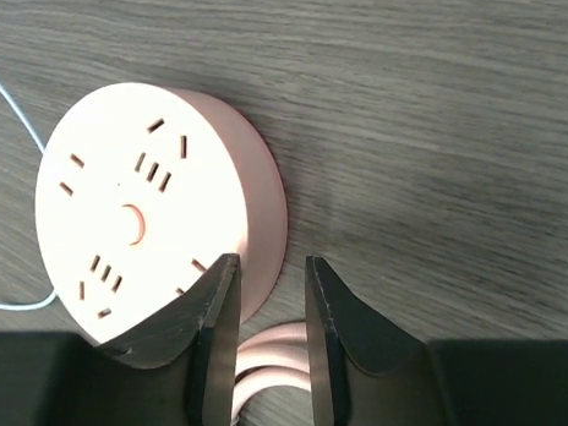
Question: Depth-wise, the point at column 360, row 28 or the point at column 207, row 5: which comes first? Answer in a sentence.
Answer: It's the point at column 360, row 28.

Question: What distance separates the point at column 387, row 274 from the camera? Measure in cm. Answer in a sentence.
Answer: I'd say 15.4cm.

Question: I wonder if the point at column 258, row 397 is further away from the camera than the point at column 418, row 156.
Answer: Yes.

